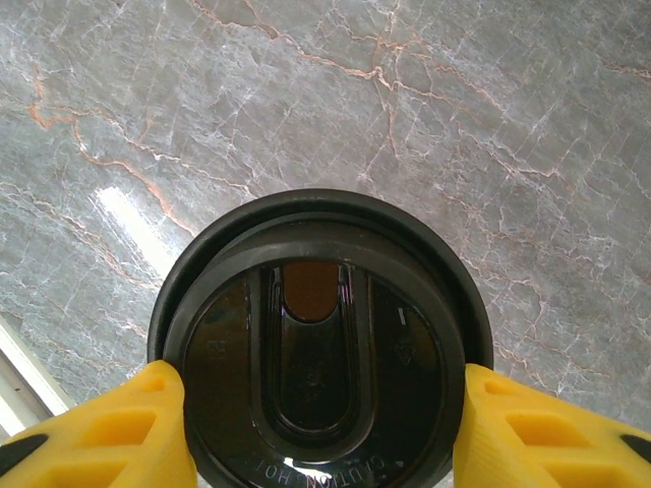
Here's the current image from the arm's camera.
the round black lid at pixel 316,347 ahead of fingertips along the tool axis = 0.4 inches
